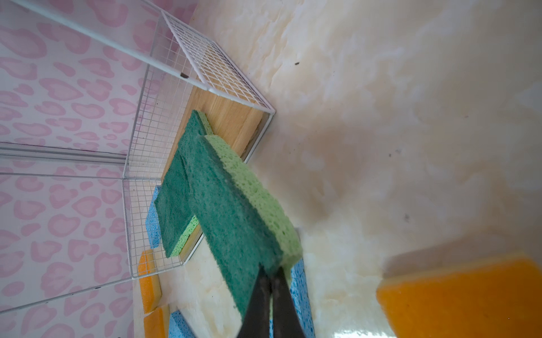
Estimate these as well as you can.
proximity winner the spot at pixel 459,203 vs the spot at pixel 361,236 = The spot at pixel 459,203.
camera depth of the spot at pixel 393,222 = 129 mm.
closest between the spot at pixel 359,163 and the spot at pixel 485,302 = The spot at pixel 485,302.
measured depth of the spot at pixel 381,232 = 133 mm.
